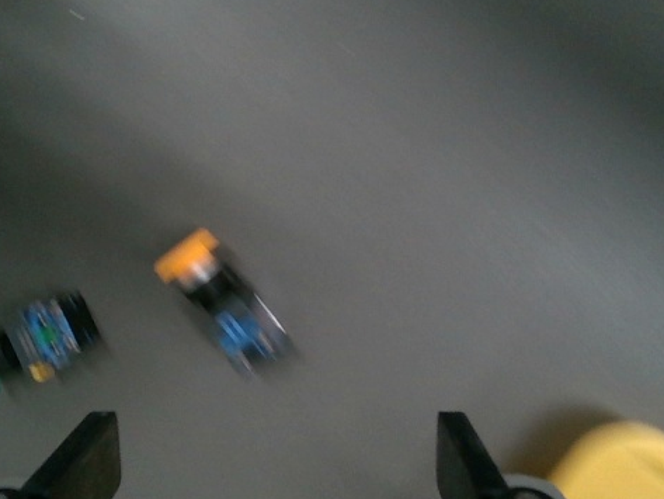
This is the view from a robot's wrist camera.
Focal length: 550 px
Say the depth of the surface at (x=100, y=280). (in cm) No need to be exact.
34
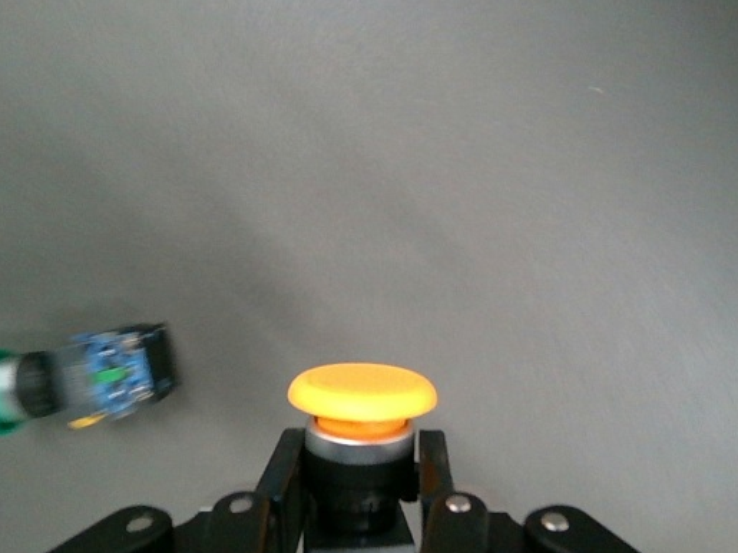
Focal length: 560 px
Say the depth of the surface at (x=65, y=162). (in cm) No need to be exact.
26
